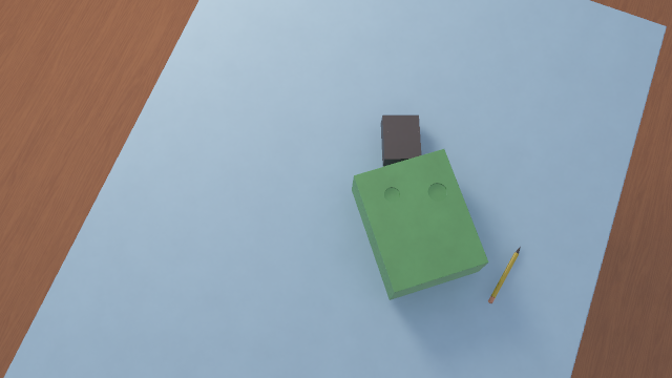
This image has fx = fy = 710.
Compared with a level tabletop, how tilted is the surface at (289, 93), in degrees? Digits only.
0
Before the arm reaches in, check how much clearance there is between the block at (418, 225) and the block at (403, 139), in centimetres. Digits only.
0.7
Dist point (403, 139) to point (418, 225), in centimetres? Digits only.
16.0
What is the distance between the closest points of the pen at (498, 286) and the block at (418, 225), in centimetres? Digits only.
3.4
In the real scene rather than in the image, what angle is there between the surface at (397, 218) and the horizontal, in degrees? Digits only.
0
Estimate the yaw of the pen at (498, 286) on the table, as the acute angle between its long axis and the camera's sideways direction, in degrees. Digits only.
59
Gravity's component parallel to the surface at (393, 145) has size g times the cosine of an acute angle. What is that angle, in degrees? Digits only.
90
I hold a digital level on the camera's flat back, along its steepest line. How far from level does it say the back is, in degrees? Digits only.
18
